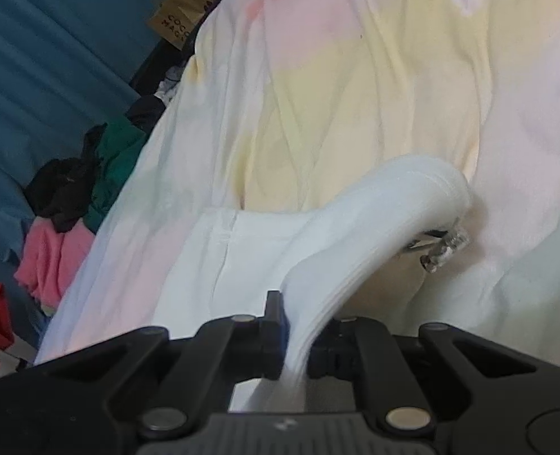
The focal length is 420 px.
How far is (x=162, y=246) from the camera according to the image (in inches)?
15.83

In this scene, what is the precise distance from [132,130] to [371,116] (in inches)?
37.79

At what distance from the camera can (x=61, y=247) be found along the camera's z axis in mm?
1186

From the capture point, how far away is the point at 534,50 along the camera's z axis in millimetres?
199

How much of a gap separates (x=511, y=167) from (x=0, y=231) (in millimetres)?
1582

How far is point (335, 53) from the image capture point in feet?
1.17

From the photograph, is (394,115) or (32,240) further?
(32,240)

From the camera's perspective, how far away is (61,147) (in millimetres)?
1417

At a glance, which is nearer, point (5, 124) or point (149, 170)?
point (149, 170)

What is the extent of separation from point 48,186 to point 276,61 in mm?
1178

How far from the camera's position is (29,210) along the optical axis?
4.394 feet

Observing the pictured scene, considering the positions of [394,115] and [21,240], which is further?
[21,240]

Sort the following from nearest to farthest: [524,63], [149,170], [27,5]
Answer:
[524,63] → [149,170] → [27,5]

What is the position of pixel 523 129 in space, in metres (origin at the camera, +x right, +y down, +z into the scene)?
(0.127, -0.050, 0.187)

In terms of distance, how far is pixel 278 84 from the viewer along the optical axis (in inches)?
15.52

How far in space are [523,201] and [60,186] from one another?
132.2 cm

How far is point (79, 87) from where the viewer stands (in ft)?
4.66

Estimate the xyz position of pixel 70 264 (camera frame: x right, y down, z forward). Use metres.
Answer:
(-0.620, 0.116, 1.124)

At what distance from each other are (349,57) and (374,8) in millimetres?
67

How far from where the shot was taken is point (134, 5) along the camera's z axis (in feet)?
4.85

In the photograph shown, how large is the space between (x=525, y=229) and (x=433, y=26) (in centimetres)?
19.1

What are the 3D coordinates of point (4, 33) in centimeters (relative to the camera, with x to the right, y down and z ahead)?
(-105.2, -71.6, 120.4)

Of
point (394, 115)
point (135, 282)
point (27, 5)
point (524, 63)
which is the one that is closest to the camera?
point (524, 63)
